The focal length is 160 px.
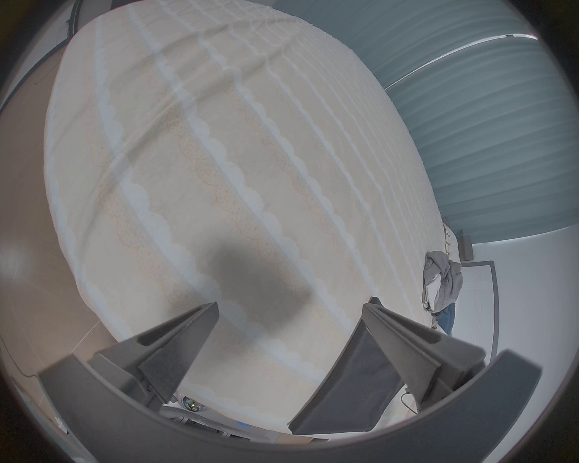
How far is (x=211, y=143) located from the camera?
12.2 centimetres

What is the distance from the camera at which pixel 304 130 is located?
0.619 ft

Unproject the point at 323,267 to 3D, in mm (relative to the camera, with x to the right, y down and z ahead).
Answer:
(39, 40, 173)

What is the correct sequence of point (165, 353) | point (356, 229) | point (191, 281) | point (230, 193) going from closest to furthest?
point (165, 353) → point (191, 281) → point (230, 193) → point (356, 229)

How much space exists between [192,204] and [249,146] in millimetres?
81

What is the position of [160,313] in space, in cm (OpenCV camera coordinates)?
(-9.2, 5.9, 8.5)

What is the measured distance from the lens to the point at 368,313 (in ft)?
0.267

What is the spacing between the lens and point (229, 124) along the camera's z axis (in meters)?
0.134

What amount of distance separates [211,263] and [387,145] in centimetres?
52.0

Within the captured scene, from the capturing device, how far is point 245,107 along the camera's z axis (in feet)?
0.477

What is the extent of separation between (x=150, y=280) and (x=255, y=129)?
170 millimetres

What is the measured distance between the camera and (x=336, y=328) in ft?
0.569

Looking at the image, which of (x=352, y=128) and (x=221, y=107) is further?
(x=352, y=128)

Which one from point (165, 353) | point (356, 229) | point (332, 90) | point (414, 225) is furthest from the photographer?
point (414, 225)

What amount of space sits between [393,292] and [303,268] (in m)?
0.243

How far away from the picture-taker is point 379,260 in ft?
0.804

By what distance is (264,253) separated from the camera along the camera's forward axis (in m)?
0.138

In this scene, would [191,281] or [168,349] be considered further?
[191,281]

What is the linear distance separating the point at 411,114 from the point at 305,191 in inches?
60.91

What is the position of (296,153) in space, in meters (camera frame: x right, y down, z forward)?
(0.010, -0.093, 0.176)

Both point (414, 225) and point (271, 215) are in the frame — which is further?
point (414, 225)

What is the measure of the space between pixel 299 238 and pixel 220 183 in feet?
0.301

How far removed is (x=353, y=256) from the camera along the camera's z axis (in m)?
0.206
